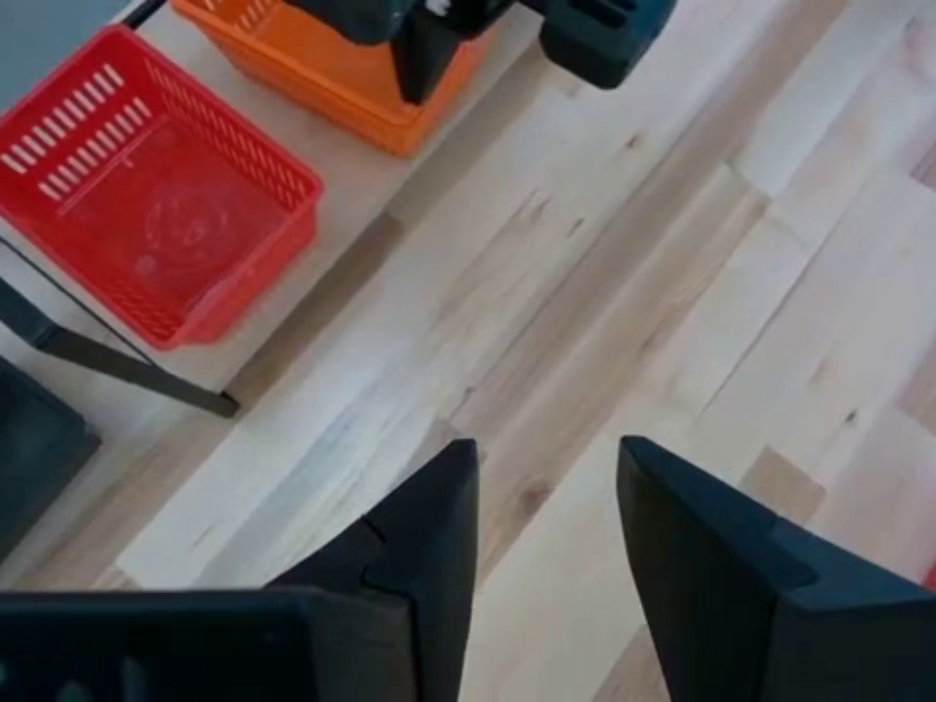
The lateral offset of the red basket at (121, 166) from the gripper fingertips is 23.0 centimetres left.
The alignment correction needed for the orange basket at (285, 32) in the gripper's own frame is 14.0 centimetres left and 11.3 centimetres up.
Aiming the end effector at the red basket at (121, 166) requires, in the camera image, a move up.
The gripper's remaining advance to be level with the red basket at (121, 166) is 29.1 centimetres.
